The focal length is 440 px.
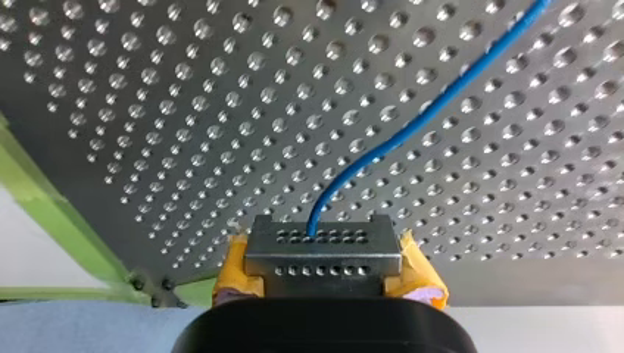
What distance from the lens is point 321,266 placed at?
4.64 inches

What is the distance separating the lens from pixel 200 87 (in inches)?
9.38

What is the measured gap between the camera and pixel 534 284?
330mm

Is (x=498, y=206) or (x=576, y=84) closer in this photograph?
(x=576, y=84)

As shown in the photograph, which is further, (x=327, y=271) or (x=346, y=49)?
(x=346, y=49)

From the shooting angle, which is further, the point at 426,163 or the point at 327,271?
the point at 426,163

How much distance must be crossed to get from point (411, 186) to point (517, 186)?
60 millimetres

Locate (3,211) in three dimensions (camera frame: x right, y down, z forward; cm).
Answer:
(-24.1, 1.7, 34.5)

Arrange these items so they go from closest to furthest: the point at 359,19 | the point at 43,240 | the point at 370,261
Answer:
1. the point at 370,261
2. the point at 359,19
3. the point at 43,240

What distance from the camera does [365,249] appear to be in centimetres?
11.7

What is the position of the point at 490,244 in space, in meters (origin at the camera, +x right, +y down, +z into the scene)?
(0.120, 0.038, 0.303)

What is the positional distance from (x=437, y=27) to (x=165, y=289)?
323 mm

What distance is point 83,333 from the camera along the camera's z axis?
503mm

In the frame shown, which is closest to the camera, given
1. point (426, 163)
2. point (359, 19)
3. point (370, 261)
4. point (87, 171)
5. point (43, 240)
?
point (370, 261)

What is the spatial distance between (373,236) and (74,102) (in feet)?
0.703

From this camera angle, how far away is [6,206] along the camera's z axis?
0.340 m

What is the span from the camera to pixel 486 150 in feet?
0.810

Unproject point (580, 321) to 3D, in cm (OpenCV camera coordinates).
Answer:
(21.5, 10.7, 35.9)

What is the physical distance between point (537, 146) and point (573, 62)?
0.050 metres

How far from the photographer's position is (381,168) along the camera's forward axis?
10.48 inches

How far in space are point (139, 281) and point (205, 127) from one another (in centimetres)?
21.2

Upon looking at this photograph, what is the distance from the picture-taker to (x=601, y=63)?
7.90 inches

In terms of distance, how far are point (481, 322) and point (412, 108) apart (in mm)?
235
